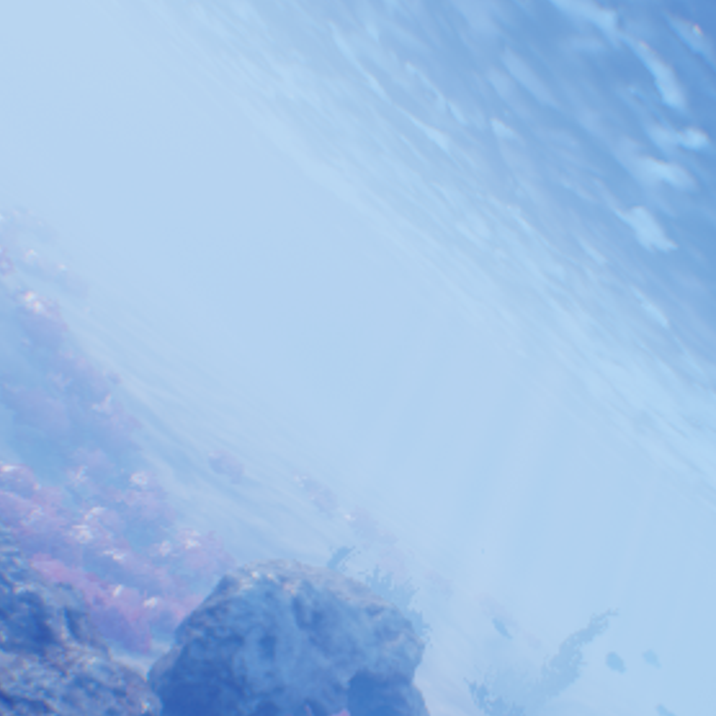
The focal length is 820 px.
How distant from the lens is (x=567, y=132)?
20777mm

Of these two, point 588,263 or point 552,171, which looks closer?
point 552,171

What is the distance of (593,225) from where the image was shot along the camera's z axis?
2468 cm

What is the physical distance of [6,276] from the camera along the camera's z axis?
69.3 feet

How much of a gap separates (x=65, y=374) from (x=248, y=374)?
1158 inches

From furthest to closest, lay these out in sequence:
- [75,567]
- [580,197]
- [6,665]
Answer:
[580,197], [75,567], [6,665]

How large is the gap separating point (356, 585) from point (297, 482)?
726 inches

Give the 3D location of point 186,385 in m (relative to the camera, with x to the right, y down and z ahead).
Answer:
(-6.50, 1.33, 33.44)

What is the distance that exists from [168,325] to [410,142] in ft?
55.8

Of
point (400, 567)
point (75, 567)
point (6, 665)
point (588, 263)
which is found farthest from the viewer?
point (400, 567)

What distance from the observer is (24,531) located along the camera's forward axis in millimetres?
13896

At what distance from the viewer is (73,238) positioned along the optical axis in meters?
47.2

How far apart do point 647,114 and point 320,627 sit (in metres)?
11.9

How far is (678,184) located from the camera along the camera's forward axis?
715 inches

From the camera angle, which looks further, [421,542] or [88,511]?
[421,542]

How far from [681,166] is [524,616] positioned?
33129mm

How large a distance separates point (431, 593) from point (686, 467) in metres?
20.7

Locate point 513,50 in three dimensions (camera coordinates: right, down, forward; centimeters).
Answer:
(358, -662, 1953)

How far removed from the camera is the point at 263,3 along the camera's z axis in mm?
33754

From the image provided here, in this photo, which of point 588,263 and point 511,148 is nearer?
point 511,148

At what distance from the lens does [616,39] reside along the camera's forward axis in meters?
15.7

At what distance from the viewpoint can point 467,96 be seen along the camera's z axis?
960 inches

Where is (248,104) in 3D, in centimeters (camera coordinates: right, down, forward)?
(-669, -1582, 5896)
